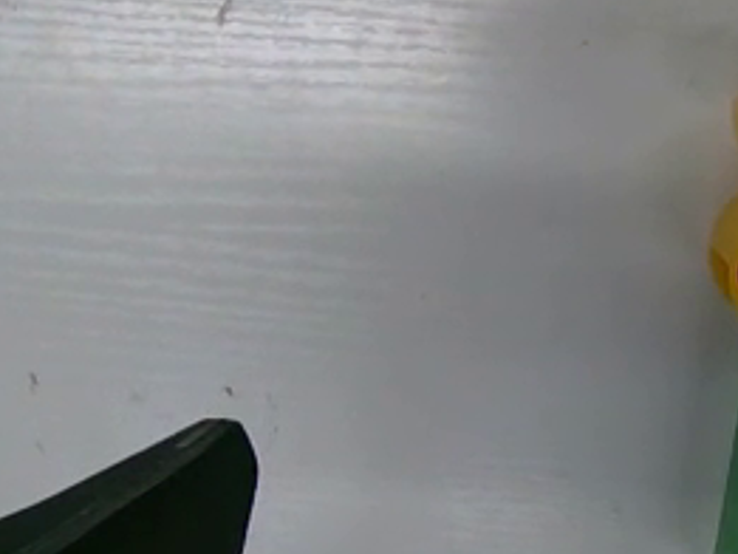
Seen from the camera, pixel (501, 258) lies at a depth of 11.6 inches.
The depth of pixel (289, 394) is 12.1 inches.
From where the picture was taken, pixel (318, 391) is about 12.1 inches away.
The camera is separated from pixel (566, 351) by 11.7 inches.
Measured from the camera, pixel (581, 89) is 11.1 inches away.
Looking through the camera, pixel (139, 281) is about 12.1 inches away.
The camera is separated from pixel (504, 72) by 11.2 inches.
